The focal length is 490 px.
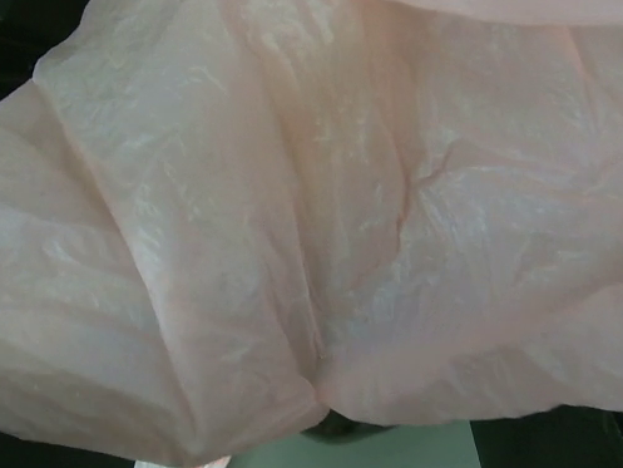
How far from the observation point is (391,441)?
0.613ft

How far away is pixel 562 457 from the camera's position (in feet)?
0.268

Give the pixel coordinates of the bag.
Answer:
(357,195)

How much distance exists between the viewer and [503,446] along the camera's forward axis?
0.106m

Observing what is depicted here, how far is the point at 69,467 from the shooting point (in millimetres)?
90

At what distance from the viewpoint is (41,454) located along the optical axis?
0.273ft

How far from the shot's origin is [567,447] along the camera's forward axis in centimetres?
8.0

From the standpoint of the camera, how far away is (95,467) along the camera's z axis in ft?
0.330
